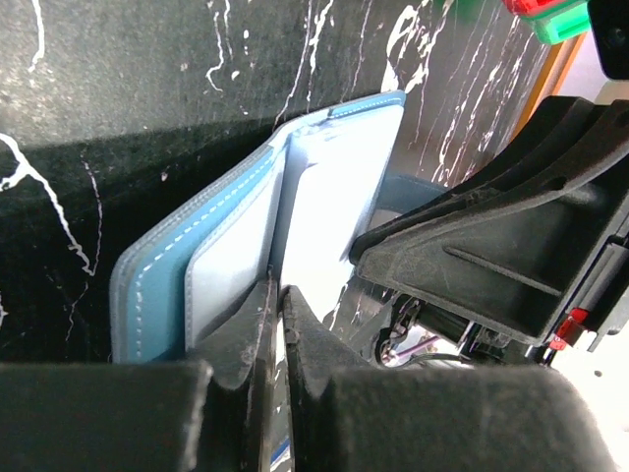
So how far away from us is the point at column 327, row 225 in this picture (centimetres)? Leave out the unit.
15.6
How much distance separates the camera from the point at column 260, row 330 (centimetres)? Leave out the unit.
10.0
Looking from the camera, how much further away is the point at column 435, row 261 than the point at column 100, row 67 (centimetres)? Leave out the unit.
10.4
